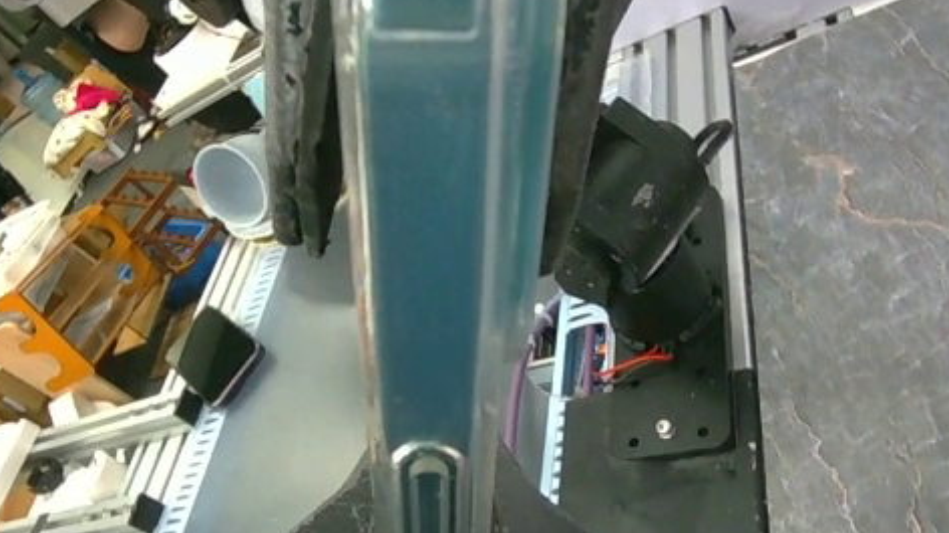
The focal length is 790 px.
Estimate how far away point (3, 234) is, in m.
2.578
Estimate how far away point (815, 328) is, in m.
0.435
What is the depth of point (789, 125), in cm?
53.3
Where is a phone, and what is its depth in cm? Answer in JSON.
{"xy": [220, 357], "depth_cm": 74.2}
